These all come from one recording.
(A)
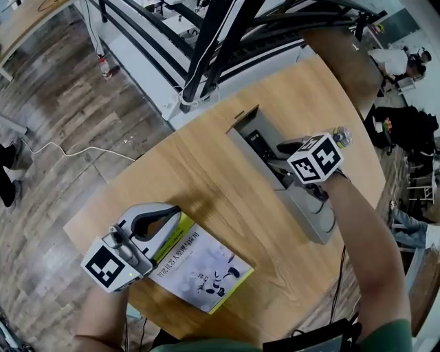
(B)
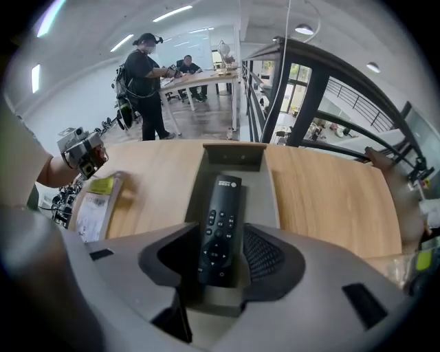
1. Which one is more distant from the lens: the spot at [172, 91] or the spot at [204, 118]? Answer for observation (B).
spot at [204, 118]
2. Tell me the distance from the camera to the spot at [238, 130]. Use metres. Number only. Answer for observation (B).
1.46
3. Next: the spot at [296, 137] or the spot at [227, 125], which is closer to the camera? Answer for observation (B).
spot at [296, 137]
